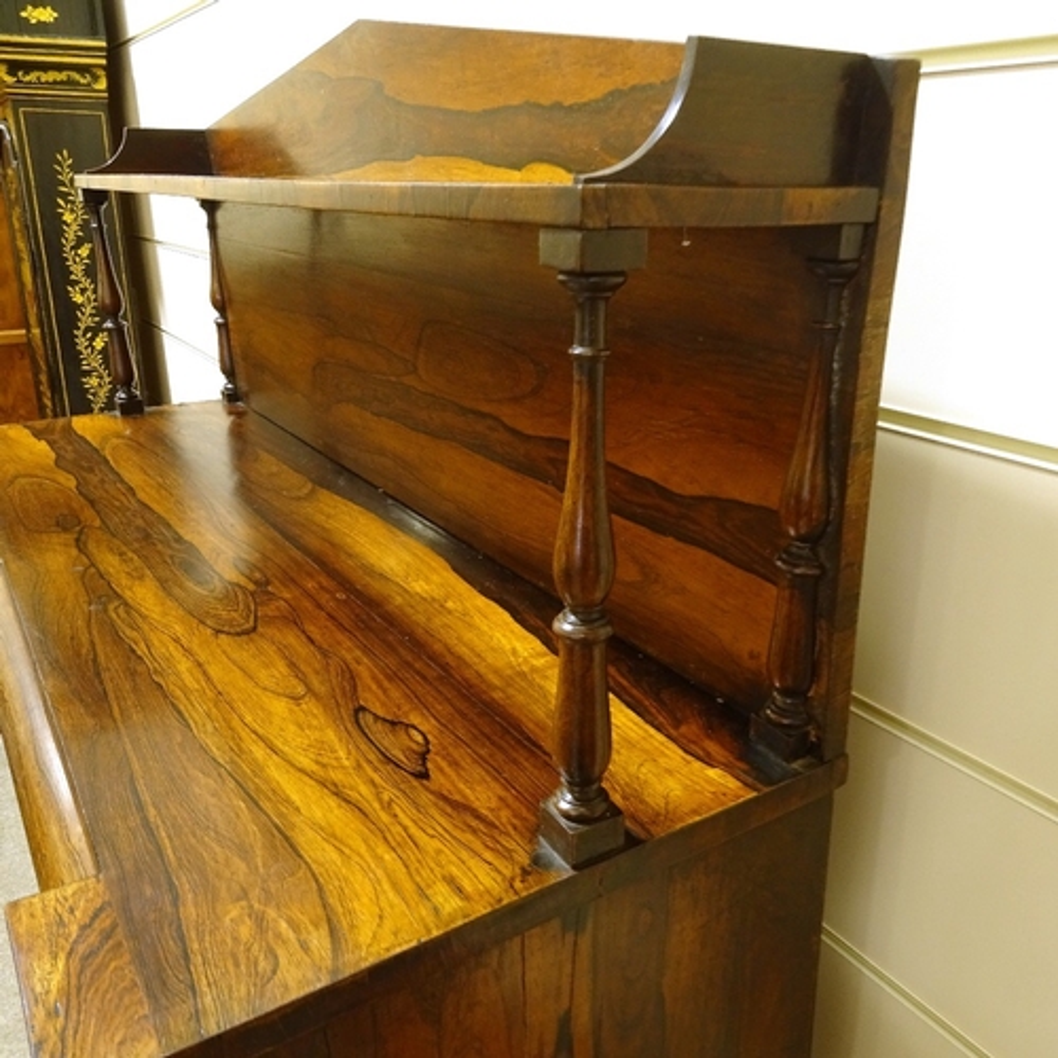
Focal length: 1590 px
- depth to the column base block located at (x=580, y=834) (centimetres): 92
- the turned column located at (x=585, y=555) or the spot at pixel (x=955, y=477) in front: turned column located at (x=585, y=555)
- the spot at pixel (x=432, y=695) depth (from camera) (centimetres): 109
